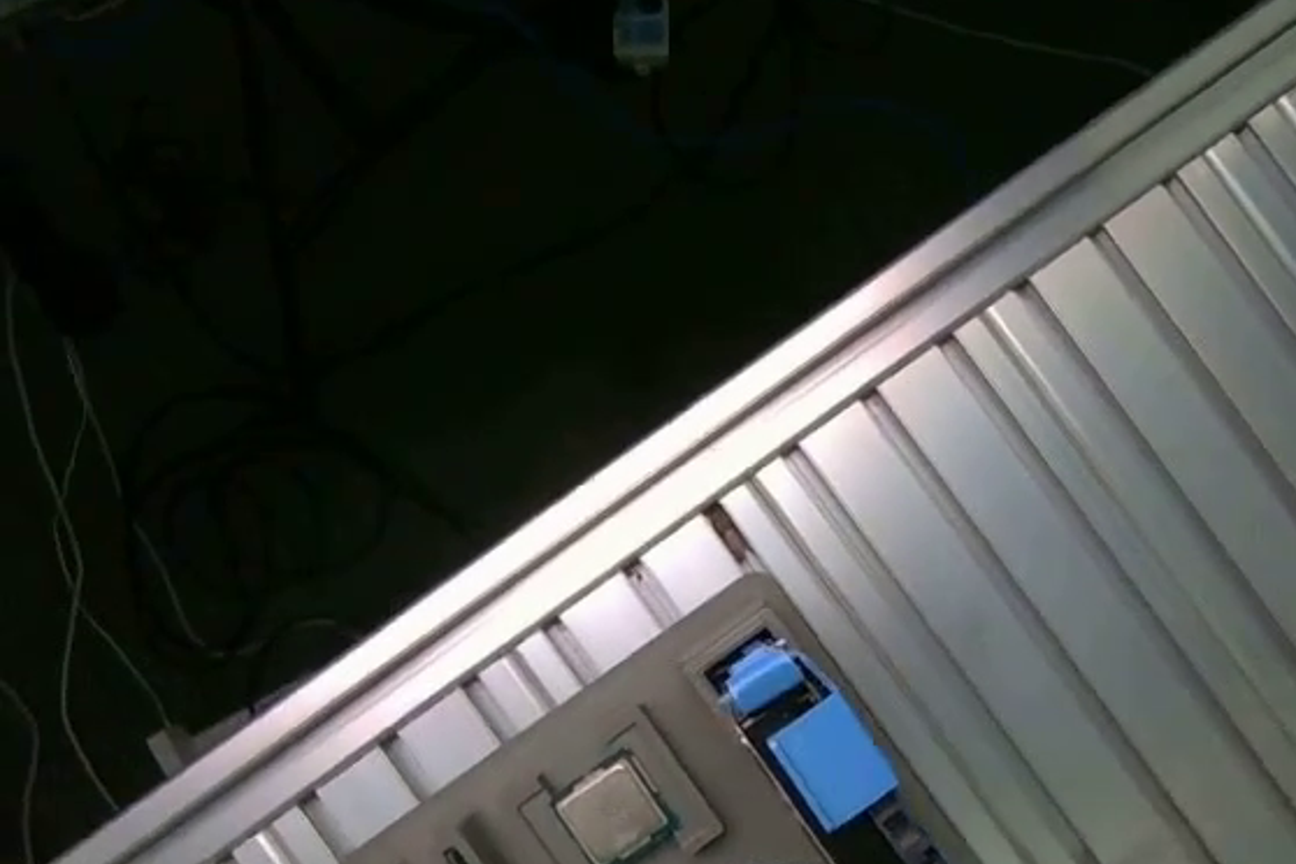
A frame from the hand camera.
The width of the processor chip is 33 mm.
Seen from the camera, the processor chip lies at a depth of 347 mm.
